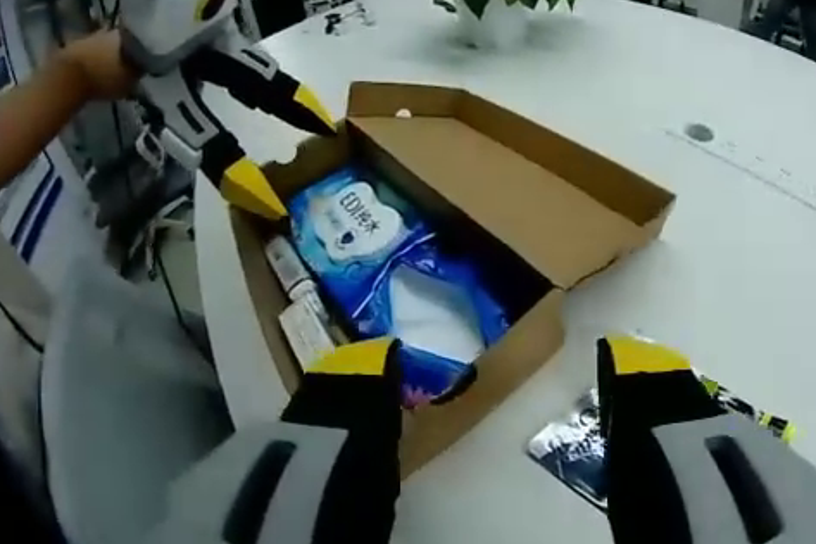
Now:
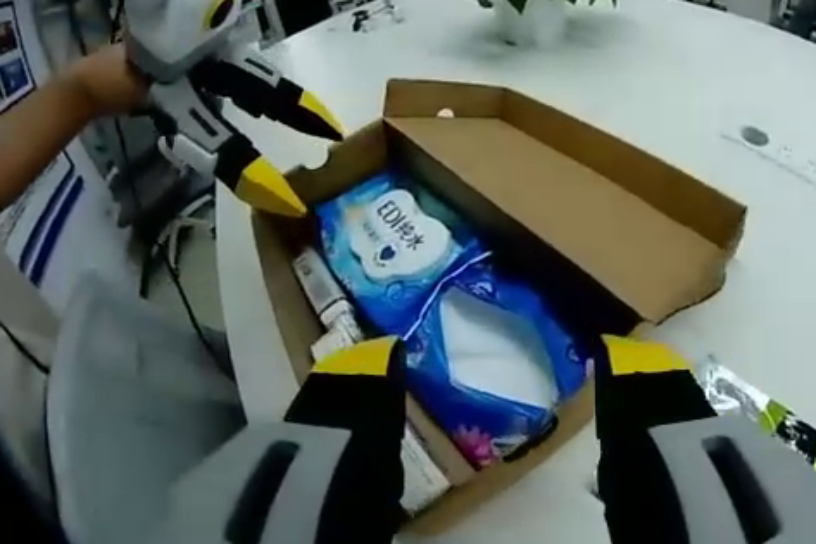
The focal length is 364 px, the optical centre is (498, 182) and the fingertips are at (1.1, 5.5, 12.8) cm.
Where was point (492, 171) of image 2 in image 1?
[442, 166]
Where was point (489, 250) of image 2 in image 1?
[433, 231]
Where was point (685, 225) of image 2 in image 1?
[614, 210]
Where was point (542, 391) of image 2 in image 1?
[472, 349]
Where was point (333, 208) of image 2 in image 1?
[302, 199]
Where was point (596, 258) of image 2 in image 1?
[523, 237]
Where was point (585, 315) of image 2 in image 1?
[511, 284]
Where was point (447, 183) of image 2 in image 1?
[401, 177]
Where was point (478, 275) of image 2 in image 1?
[423, 254]
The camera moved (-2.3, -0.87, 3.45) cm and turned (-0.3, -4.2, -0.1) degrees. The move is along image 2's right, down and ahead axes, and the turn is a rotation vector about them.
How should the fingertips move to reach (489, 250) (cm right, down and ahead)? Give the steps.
In image 1: (433, 231)
Lens distortion: small
Corrected for the turn = (433, 231) rotated by (0.3, 4.2, 0.1) degrees = (460, 228)
Parallax in x = 460 - 489 = -29 px
Pixels from centre = 460 - 498 = -38 px
Depth = (focal length × move right - pixels from centre × move ahead) / parallax = (364 × (-2.3) - (-38) × 3.45) / (-29) = (-837.2 - (-131.1)) / (-29) = -706.1 / (-29) = 24.3 cm
Right of the camera = (x - centre x) × depth / focal length = (489 - 498) × 24.3 / 364 = -0.6 cm
Down from the camera = (y - centre y) × depth / focal length = (250 - 182) × 24.3 / 364 = 4.5 cm
From the fingertips = (right, down, depth) - fingertips = (-0.6, 4.5, 24.3) - (1.1, 5.5, 12.8) = (-1.7, -1.0, 11.5) cm
Between the fingers? no
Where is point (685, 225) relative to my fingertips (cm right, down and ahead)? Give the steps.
In image 1: (614, 210)
Lens distortion: too large to triangulate
Depth by eye ≈ 27.5 cm
Right of the camera ≈ 15.7 cm
Down from the camera ≈ 3.6 cm
From the fingertips = (right, down, depth) - fingertips = (15.7, 3.6, 27.5) - (1.1, 5.5, 12.8) = (14.6, -1.9, 14.7) cm
Between the fingers? no
